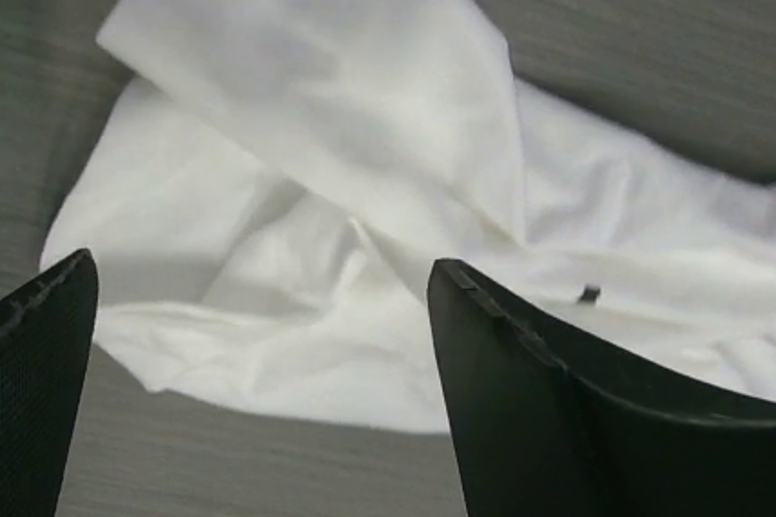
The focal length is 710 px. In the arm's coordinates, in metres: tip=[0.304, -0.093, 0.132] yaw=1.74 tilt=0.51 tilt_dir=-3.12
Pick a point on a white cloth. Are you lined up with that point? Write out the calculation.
White cloth: pixel (329, 129)
Going straight down, the gripper lands at: (249, 139)
Error right in the image ≈ 0.027 m
Error up in the image ≈ 0.002 m
Image right, in the arm's axes = (cos(yaw), sin(yaw)) = (cos(1.74), sin(1.74)) = (-0.168, 0.986)
Image up, in the arm's axes = (-sin(yaw), cos(yaw)) = (-0.986, -0.168)
Move = error right * image right + error up * image up = 0.027 * (-0.168, 0.986) + 0.002 * (-0.986, -0.168) = (-0.007, 0.026) m
Goal = tip + move = (0.304, -0.093) + (-0.007, 0.026) = (0.297, -0.067) m
Distance to move = sqrt((-0.007)^2 + 0.026^2) = 0.027 m
Lined up (within 0.02 m)? 0.027 >= 0.02, so no
